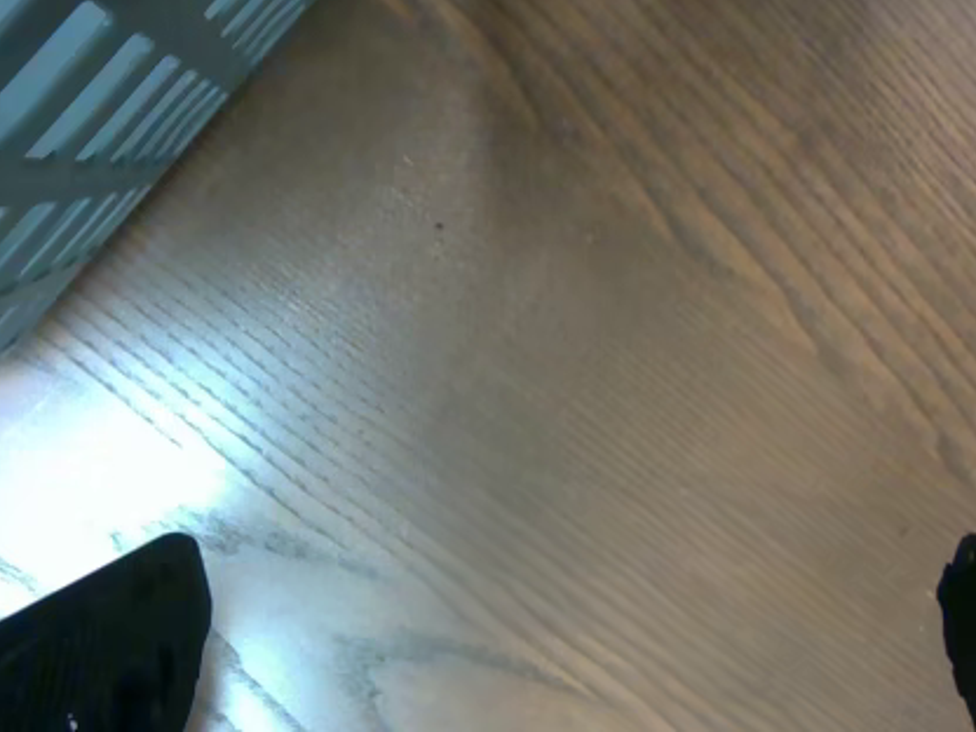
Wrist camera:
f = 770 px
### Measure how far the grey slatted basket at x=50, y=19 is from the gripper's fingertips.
4.2 in.

